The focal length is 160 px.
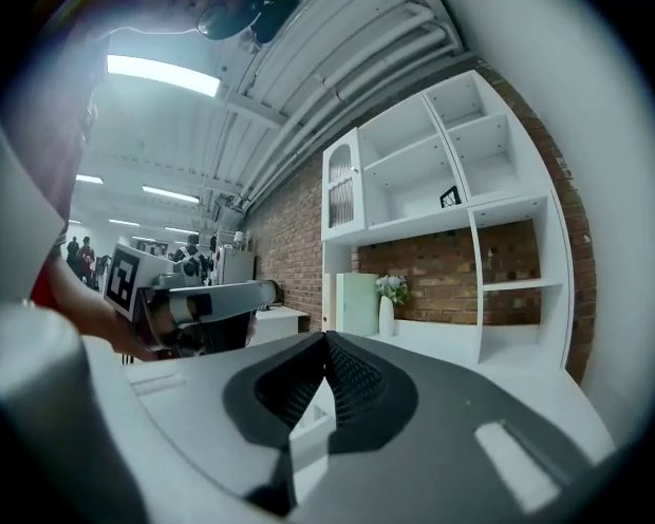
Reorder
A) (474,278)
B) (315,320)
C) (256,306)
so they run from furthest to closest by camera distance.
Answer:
1. (315,320)
2. (474,278)
3. (256,306)

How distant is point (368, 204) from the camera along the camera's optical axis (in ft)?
2.384

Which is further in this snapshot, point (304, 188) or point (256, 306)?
point (304, 188)

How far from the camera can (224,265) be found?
2293 millimetres

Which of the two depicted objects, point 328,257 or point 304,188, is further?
point 304,188

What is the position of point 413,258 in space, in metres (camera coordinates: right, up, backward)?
(0.469, 0.018, -0.809)

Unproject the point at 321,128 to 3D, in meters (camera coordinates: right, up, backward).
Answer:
(-0.060, 1.409, -1.378)

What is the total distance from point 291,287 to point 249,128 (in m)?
2.153

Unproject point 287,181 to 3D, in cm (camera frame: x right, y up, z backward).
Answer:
(-57.8, 117.6, -212.9)

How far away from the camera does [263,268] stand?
243.6 cm

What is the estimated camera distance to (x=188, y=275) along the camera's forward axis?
0.170 metres

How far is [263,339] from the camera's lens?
1154 mm

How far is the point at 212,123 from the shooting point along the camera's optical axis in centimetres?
138.5

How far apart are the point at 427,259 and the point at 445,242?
12.5cm

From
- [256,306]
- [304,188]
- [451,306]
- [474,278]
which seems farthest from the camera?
[304,188]

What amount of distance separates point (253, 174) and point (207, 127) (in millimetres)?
958

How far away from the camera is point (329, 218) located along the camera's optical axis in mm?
873

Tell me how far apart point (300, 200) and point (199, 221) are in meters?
4.621

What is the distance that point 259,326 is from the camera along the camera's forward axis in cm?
113.7

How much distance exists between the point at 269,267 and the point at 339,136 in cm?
188.5

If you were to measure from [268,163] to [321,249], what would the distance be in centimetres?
156.3

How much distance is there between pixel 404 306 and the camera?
2.709ft

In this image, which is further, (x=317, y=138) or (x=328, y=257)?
(x=317, y=138)
